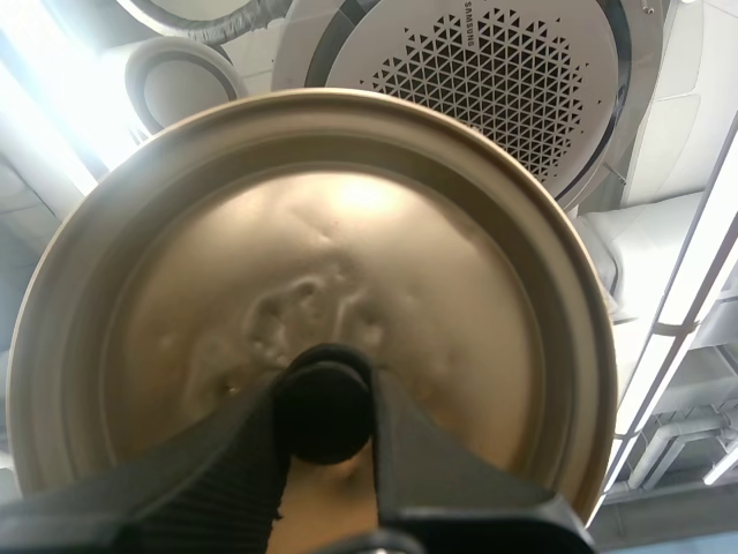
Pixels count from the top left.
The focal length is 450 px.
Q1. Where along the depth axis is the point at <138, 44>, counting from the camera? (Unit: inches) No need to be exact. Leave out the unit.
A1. 46

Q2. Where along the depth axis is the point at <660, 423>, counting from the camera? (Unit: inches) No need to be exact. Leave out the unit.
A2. 155

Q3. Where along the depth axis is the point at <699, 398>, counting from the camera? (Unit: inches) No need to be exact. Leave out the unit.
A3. 145

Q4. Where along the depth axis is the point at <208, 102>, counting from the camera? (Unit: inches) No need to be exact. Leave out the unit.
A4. 48

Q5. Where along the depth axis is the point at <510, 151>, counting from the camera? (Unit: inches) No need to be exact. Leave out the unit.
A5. 47

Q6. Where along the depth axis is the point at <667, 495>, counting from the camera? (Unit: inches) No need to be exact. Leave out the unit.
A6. 182

